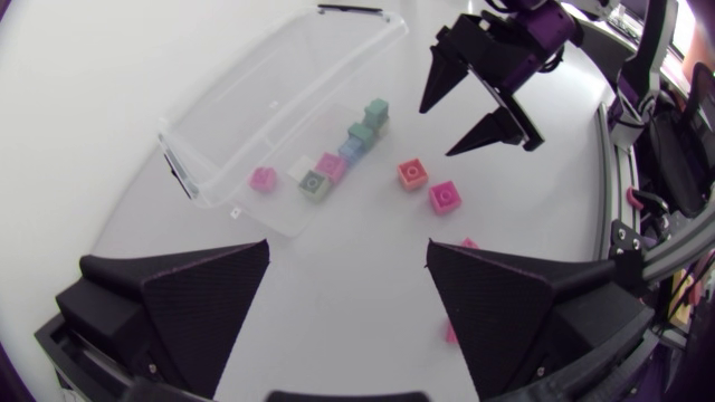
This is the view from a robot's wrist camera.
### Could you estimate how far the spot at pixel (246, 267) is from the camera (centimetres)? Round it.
8 cm or so.

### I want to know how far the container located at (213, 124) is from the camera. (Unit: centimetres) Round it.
Its depth is about 31 cm.

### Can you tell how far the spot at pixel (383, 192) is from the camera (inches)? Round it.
13 in or so.

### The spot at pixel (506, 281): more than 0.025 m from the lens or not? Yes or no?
Yes.

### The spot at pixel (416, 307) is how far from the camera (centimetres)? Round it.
Approximately 25 cm.

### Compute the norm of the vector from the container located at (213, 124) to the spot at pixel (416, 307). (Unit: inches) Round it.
About 14 in, straight-line.

